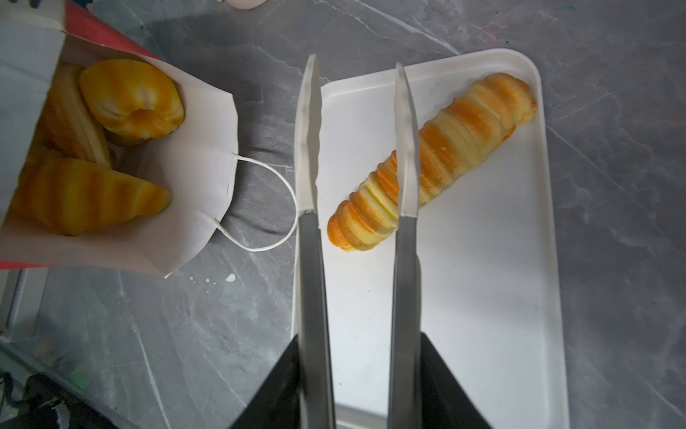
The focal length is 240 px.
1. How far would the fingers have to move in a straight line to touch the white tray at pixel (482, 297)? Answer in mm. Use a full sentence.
The separation between the fingertips and the white tray at pixel (482, 297) measures 146 millimetres.
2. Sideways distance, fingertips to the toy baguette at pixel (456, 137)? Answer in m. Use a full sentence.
Measured sideways from the fingers, the position of the toy baguette at pixel (456, 137) is 0.080 metres right.
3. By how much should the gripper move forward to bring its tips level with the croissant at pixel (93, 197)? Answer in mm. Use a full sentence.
In the gripper's forward direction, the gap from the tips to the croissant at pixel (93, 197) measures 176 millimetres.
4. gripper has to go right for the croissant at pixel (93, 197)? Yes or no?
no
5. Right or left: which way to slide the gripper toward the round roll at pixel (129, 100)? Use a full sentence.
In this image, the round roll at pixel (129, 100) sits on the gripper's left.
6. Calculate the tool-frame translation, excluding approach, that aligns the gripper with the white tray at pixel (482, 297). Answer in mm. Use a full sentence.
To line the gripper up with the white tray at pixel (482, 297) in its own frame, it should move 103 millimetres right and 62 millimetres down.
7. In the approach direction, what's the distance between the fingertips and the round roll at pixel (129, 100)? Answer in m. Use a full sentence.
The axial distance from the jaws to the round roll at pixel (129, 100) is 0.228 metres.
